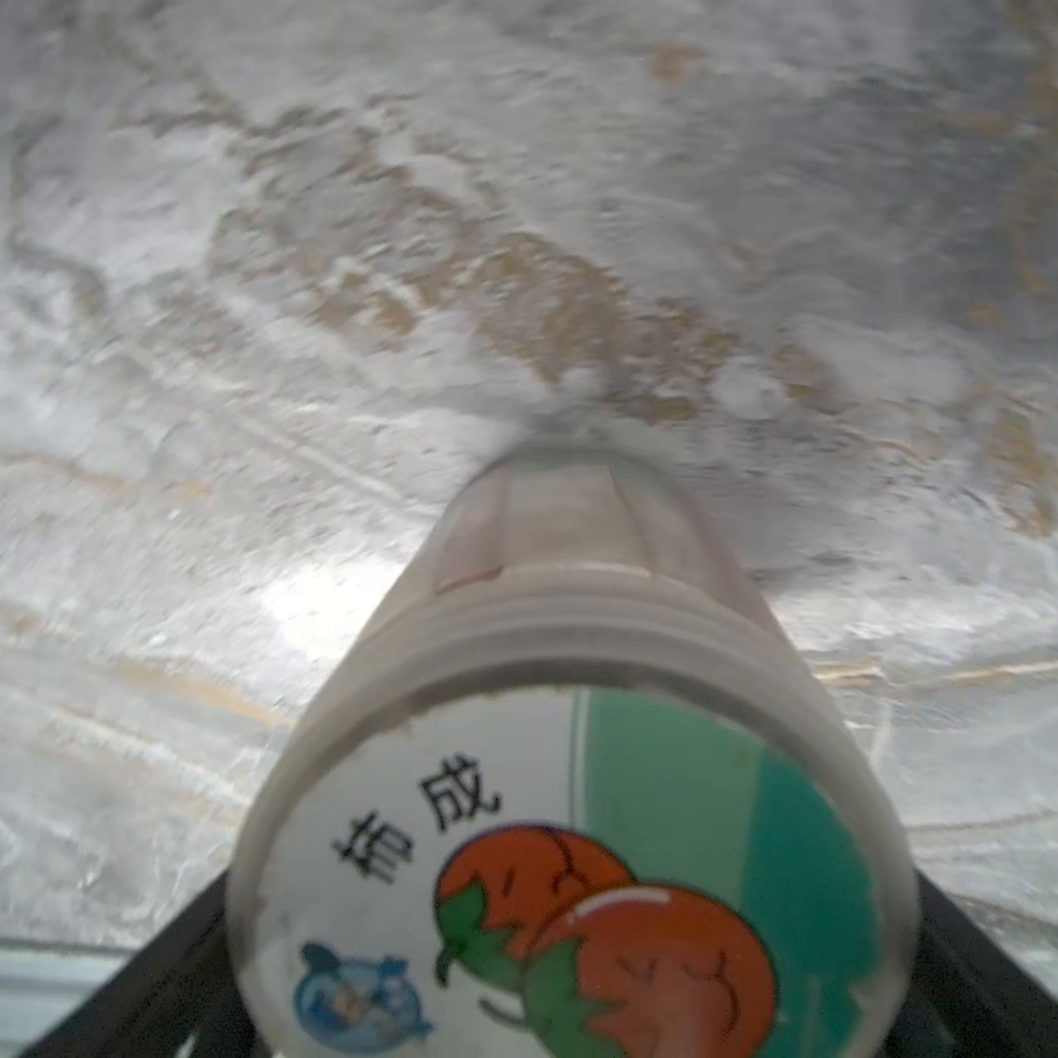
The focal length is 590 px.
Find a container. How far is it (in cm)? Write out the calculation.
Location: (575, 846)
Endpoints: (284, 753), (860, 753)
Size in pixels = 860 − 284 = 576 px
Physical size ≈ 6.4 cm
Distance = focal length × physical size ÷ size in pixels = 590 × 6.4 ÷ 576 = 6.6 cm
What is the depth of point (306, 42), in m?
0.130
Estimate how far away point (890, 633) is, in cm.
15.6
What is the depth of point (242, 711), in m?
0.173
